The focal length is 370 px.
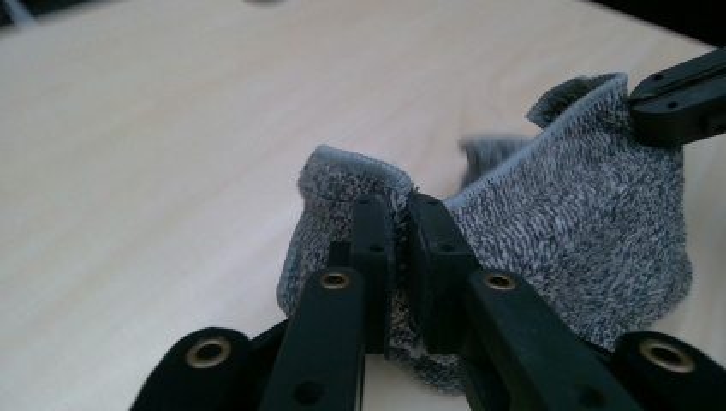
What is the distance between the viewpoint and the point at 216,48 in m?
0.336

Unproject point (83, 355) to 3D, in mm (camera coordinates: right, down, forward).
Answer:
(-139, 74, 183)

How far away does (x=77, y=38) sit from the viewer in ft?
1.090

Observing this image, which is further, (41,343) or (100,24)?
(100,24)

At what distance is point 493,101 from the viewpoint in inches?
12.34

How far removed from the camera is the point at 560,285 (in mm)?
133

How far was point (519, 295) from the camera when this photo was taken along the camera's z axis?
0.068m

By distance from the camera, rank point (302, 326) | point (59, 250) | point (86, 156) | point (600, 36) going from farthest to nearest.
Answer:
point (600, 36), point (86, 156), point (59, 250), point (302, 326)

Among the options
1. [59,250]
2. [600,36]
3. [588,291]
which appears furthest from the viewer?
[600,36]

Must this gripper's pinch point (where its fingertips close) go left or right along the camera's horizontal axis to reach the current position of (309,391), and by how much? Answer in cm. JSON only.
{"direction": "left", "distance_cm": 1.7}

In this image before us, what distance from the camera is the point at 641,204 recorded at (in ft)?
0.475

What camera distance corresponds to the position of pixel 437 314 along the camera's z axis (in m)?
0.081

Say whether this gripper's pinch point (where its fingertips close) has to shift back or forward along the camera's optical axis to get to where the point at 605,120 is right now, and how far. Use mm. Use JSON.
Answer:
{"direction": "forward", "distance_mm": 32}

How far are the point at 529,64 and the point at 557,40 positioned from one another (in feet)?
0.206

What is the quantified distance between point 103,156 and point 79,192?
3.2 cm

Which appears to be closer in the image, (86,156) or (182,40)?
(86,156)

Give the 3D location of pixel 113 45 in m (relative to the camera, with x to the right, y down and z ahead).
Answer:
(-0.224, -0.144, 0.330)

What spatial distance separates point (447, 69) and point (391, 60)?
0.052 meters

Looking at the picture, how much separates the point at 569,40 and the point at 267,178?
342 mm

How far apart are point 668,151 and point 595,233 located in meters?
0.047

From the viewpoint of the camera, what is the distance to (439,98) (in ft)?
1.020

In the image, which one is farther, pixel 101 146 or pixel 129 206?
pixel 101 146

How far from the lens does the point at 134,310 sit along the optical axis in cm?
19.7

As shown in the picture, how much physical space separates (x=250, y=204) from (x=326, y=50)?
0.589ft

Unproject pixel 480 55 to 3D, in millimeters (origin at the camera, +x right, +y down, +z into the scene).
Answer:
(111, -143, 352)

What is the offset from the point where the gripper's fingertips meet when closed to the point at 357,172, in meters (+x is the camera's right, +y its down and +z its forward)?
(-0.012, -0.018, 0.008)

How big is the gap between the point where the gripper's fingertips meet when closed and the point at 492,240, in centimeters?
3.3
